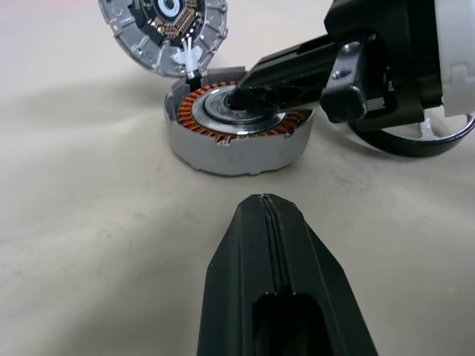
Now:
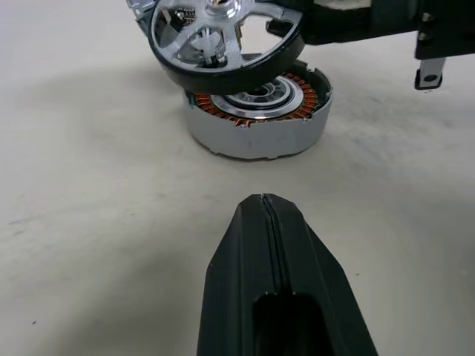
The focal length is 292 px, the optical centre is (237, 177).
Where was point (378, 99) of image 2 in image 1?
hidden
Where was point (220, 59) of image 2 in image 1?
[202, 73]
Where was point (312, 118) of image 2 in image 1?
[294, 133]
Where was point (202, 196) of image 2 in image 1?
[183, 214]
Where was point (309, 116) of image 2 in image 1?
[292, 130]
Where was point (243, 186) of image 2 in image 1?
[225, 203]
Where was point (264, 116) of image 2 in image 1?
[246, 132]
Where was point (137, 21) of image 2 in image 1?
[115, 36]
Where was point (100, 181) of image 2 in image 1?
[75, 200]
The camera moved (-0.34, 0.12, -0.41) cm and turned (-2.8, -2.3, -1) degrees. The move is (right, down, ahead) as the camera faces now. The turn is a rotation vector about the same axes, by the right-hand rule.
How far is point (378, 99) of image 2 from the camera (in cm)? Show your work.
Same point in image 1: hidden, so can't triangulate
Depth ≈ 22.1 cm
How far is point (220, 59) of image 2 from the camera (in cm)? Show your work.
Same point in image 1: (202, 73)
Lens distortion: small
Without the rotation = (202, 73) rotated by (2.8, 2.3, 1) degrees = (215, 57)
Disparity in x = 215 − 220 = -5 px, too small to triangulate
Depth ≈ 15.7 cm
